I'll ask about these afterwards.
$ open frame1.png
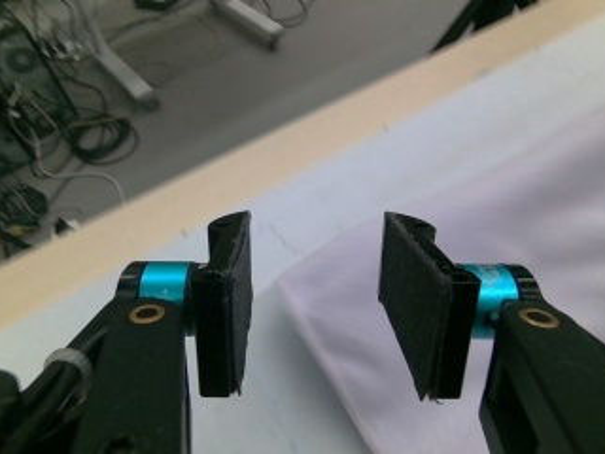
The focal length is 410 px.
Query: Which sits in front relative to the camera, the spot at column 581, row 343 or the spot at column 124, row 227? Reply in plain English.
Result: The spot at column 581, row 343, it seems.
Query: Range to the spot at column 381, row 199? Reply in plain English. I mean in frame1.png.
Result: The depth is 324 millimetres.
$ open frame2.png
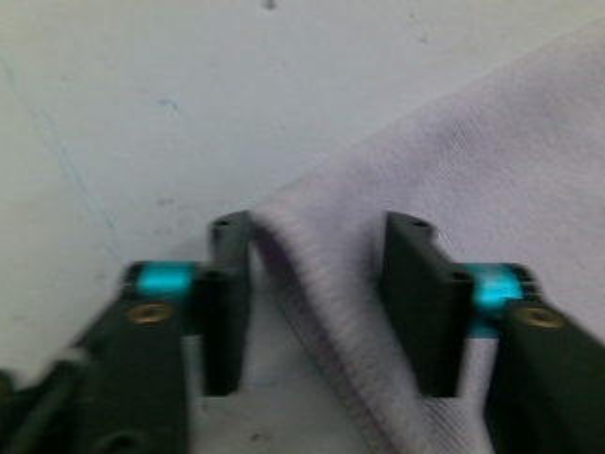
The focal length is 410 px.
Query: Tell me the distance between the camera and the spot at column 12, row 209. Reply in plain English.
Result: Approximately 108 millimetres.
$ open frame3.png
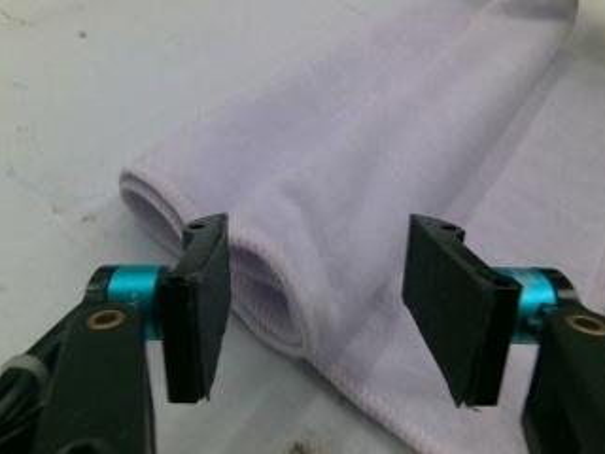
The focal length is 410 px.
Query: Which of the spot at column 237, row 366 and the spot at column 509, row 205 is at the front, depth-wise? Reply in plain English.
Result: I'd say the spot at column 237, row 366.
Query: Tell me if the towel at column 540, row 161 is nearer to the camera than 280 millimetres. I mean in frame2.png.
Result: Yes.
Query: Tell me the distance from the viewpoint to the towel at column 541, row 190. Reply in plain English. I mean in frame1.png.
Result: 323 millimetres or so.
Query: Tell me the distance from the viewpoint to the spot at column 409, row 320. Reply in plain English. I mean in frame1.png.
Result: Looks like 89 millimetres.
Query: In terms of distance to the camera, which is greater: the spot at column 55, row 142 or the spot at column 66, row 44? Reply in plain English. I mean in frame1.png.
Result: That's the spot at column 66, row 44.
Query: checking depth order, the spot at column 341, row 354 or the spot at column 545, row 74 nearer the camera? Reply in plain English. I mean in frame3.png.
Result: The spot at column 341, row 354 is nearer the lens.
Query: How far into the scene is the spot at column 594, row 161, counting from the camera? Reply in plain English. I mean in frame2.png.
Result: About 126 millimetres.
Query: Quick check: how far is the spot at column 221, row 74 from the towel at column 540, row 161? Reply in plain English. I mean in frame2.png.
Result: It's about 102 millimetres.
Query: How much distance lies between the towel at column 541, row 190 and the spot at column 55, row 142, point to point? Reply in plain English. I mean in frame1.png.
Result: ~1485 millimetres
